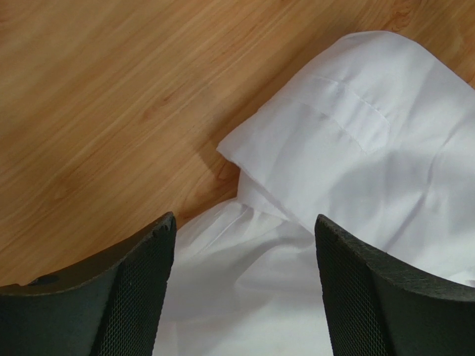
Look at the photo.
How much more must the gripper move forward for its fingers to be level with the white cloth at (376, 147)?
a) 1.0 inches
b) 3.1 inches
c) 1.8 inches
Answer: b
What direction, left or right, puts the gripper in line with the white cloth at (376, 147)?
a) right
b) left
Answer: a
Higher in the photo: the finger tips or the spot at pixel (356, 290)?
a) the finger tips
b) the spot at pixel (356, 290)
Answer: a
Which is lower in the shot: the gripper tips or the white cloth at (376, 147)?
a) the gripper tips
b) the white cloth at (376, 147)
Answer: a
